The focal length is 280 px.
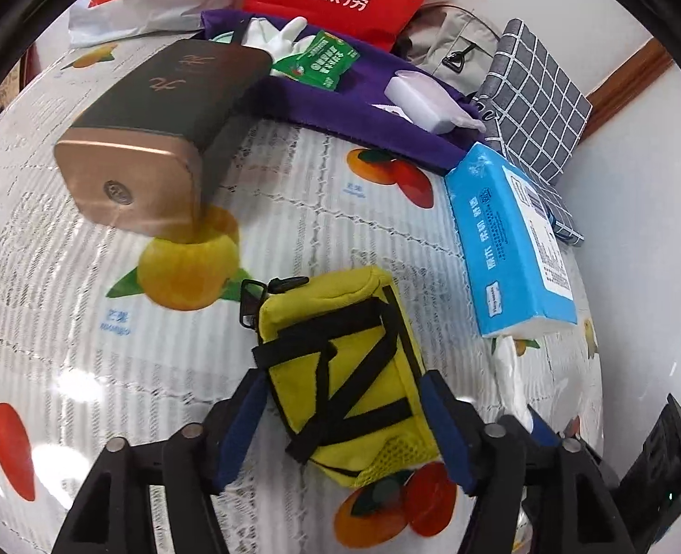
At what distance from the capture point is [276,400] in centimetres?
11.7

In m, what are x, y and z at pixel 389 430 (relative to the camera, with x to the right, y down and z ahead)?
(0.023, 0.070, 0.116)

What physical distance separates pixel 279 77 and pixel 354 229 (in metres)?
0.13

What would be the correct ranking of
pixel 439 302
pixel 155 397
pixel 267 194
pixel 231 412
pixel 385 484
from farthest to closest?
pixel 439 302 > pixel 267 194 > pixel 385 484 > pixel 155 397 > pixel 231 412

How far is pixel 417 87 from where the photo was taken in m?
0.26

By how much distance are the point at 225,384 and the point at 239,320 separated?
3.2cm

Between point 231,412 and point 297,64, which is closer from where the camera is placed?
point 231,412

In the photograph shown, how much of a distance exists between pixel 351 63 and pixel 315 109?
11.0cm

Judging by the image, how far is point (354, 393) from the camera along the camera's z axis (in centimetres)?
11.9

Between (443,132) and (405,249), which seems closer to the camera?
(405,249)

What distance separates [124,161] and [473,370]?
230mm

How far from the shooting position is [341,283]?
128mm

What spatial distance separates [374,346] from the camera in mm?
128

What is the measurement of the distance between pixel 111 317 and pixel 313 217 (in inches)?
5.07

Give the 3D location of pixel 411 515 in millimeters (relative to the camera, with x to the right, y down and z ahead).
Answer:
(41, 136, 116)

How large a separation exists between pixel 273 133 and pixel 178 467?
21.1cm

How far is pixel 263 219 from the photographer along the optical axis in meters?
0.16

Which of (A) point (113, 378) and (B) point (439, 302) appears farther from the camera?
(B) point (439, 302)

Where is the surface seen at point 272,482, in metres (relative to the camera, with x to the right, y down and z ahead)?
(-0.032, 0.094, 0.103)

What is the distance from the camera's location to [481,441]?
65 millimetres

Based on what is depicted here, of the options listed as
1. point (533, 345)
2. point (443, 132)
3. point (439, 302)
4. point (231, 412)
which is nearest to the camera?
point (231, 412)

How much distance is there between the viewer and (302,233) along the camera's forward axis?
16.6 centimetres

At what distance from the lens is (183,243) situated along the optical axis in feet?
0.44
